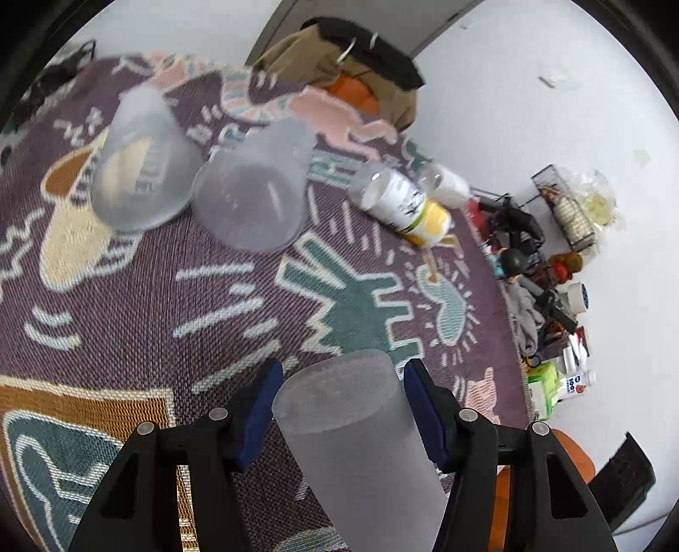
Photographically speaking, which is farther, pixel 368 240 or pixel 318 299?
pixel 368 240

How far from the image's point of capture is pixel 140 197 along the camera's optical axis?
0.141 m

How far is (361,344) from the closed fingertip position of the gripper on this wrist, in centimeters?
10.6

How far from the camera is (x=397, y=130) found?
1.370ft

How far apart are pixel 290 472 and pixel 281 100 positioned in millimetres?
435

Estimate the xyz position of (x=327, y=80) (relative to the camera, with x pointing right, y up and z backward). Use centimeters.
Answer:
(-5.2, 77.5, -70.8)

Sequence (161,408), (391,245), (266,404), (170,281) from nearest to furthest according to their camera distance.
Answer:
(266,404) < (161,408) < (170,281) < (391,245)

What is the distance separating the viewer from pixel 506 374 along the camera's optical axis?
14.89 inches

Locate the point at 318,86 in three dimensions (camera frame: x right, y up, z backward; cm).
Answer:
(-8.4, 76.1, -72.7)

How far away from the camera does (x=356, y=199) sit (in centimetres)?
29.2

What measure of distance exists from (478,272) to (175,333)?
0.481 m

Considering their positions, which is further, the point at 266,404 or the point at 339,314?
the point at 339,314

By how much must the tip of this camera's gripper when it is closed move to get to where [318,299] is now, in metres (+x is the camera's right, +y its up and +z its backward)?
(-0.020, 0.030, -0.097)

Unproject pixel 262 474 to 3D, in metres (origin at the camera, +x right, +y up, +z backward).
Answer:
(-0.055, -0.123, -0.144)

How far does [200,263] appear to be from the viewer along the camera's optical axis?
0.584 feet

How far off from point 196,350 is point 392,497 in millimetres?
146

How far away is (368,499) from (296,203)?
0.569ft

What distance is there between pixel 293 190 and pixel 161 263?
0.111 metres

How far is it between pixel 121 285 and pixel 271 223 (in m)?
0.121

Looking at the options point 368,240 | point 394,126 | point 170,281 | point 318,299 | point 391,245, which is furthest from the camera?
point 394,126

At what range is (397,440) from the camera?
0.305 feet

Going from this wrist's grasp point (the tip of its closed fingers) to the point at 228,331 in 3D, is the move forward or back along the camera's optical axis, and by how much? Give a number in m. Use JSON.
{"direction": "forward", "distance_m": 0.042}

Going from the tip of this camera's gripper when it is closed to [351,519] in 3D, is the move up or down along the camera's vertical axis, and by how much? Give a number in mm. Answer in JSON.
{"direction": "down", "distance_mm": 68}

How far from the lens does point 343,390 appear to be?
0.351ft

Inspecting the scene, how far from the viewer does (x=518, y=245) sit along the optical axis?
0.590m

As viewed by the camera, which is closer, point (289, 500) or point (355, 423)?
point (355, 423)

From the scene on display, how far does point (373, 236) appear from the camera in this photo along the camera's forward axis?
1.004 feet
